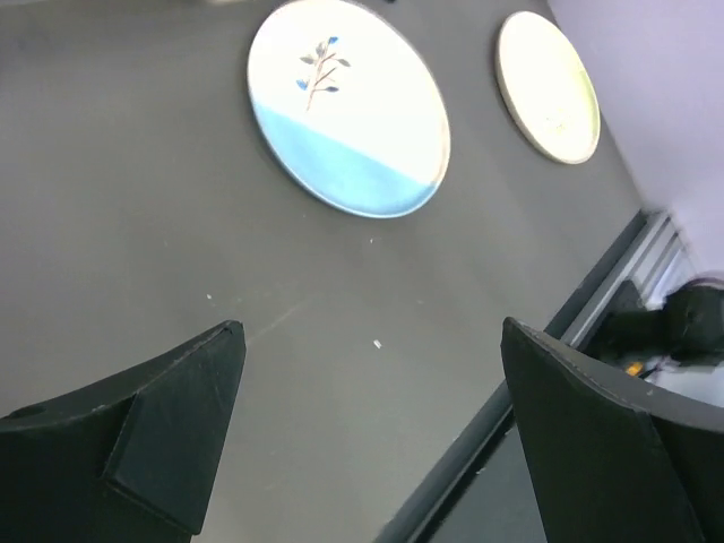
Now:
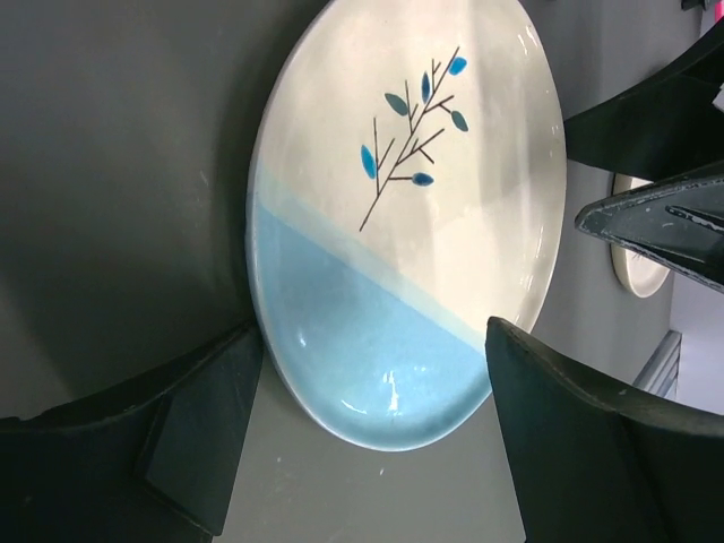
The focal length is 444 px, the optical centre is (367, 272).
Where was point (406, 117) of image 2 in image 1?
[313, 64]
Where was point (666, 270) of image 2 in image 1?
[592, 143]
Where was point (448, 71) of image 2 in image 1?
[329, 43]
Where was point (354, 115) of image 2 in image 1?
[286, 66]
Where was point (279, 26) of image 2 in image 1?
[247, 44]
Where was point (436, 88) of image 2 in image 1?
[324, 51]
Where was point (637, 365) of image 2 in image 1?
[614, 224]
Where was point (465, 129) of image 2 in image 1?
[349, 66]
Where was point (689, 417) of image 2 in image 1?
on the gripper
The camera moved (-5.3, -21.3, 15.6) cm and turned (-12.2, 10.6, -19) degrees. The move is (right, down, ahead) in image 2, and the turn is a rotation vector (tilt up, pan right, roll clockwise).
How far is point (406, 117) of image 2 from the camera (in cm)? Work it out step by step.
Match in image 1: (313, 64)
Lens distortion: small
Without the rotation = (313, 64) rotated by (12.2, -10.6, 19) degrees = (316, -96)
Shift in y = -96 - 117 = -213 px
Pixels from centre = -96 - 272 = -368 px
Depth = (focal length · move down - pixels from centre · move ahead) / shift = (444 · (-21.3) - (-368) · 15.6) / (-213) = (-9457.2 - (-5740.8)) / (-213) = -3716.4 / (-213) = 17.4 cm
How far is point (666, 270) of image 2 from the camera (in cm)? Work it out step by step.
Match in image 1: (592, 143)
Lens distortion: small
Without the rotation = (592, 143) rotated by (12.2, -10.6, 19) degrees = (552, 119)
Shift in y = 119 - 270 = -151 px
Pixels from centre = 119 - 272 = -153 px
Depth = (focal length · move down - pixels from centre · move ahead) / shift = (444 · (-21.3) - (-153) · 15.6) / (-151) = (-9457.2 - (-2386.8)) / (-151) = -7070.4 / (-151) = 46.8 cm
